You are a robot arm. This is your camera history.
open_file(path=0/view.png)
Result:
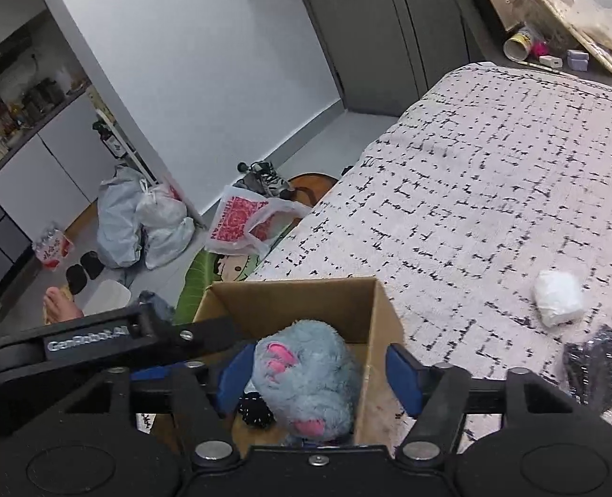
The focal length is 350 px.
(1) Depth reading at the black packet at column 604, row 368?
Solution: 17.2 cm
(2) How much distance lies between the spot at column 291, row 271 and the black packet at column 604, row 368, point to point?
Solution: 32.4 cm
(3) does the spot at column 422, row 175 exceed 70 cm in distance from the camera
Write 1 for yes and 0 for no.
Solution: 0
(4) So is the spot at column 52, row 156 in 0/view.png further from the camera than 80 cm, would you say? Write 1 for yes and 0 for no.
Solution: 1
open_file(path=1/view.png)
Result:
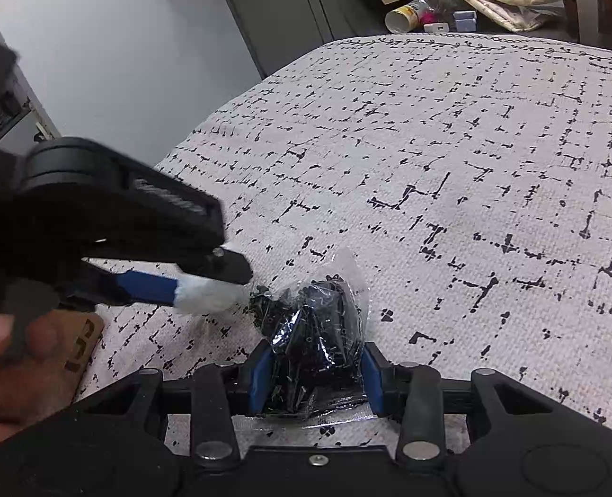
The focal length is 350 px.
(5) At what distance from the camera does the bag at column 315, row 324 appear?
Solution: 13.6 cm
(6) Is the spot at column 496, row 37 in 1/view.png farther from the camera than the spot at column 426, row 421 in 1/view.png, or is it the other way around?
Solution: the spot at column 496, row 37 in 1/view.png
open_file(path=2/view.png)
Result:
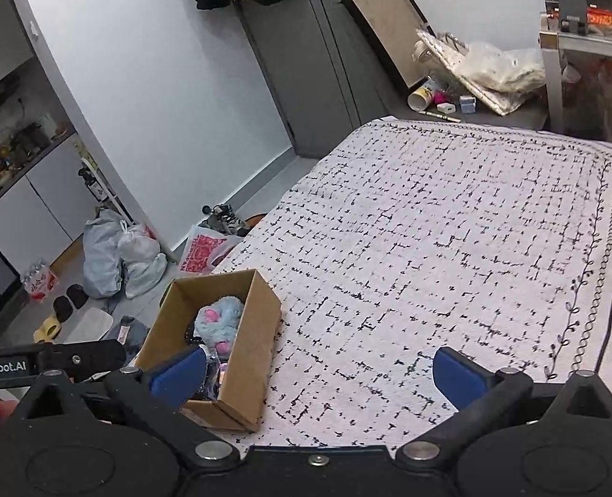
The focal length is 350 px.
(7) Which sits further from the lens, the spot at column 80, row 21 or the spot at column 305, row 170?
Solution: the spot at column 305, row 170
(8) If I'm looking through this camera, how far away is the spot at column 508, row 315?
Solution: 35.5 cm
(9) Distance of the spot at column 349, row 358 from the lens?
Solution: 41.5 cm
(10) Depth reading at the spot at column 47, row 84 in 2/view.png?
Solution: 190.6 cm
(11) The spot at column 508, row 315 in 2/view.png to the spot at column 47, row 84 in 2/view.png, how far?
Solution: 299.0 cm
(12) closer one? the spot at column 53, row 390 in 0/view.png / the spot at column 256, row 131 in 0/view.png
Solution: the spot at column 53, row 390 in 0/view.png
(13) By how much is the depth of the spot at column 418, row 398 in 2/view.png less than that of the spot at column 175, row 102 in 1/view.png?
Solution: 96.8 cm
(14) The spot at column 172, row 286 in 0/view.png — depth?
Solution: 122.1 cm
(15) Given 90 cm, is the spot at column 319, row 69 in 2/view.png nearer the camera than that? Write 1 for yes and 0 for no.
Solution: 0
